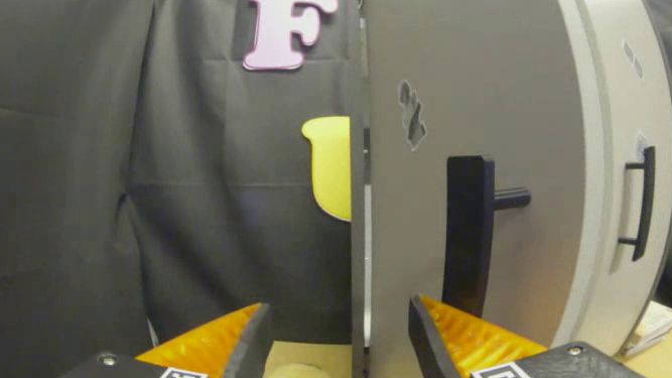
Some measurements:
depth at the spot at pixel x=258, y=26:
67.3 centimeters.
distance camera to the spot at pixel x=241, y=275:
73.6 centimeters.
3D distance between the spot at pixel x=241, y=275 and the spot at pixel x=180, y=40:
65.5 centimeters.
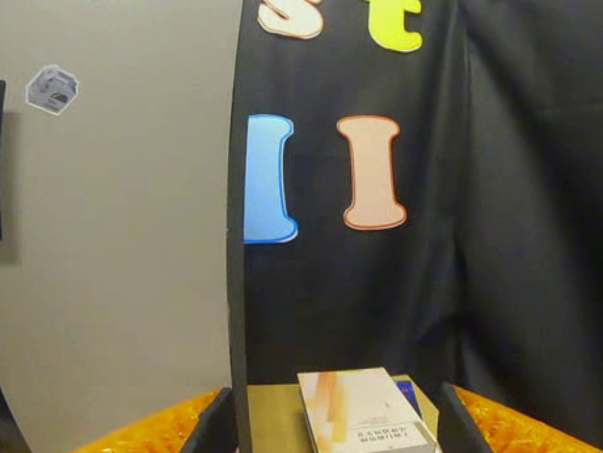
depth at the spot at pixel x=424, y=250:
108.9 centimeters.
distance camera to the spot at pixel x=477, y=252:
101.2 centimeters.
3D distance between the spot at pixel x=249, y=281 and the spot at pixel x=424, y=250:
48.4 centimeters.
